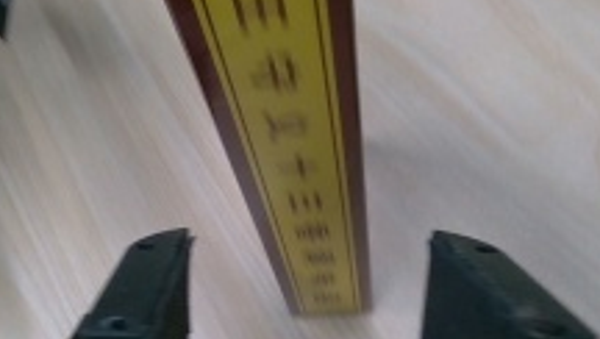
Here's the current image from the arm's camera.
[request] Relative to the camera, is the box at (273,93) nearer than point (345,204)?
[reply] Yes
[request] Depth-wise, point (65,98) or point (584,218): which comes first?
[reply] point (584,218)
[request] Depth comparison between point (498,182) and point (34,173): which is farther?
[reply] point (34,173)
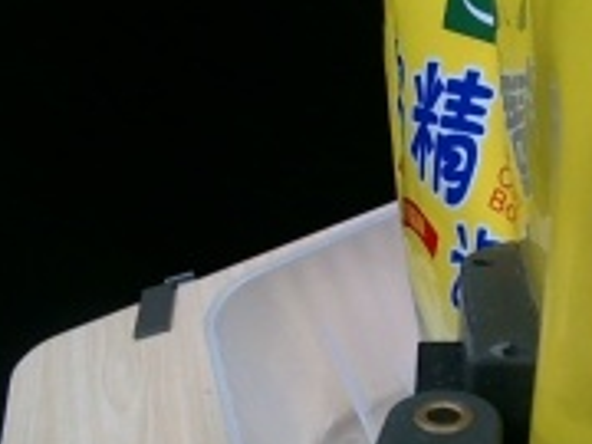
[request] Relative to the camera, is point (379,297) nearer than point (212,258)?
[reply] Yes
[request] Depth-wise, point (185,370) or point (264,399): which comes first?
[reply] point (264,399)
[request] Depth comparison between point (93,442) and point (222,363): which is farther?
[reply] point (93,442)
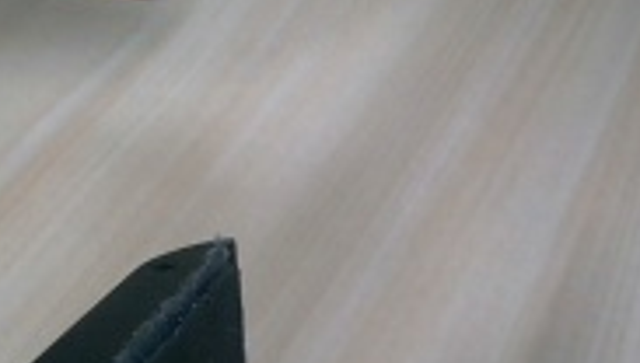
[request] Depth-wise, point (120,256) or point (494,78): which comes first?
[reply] point (120,256)
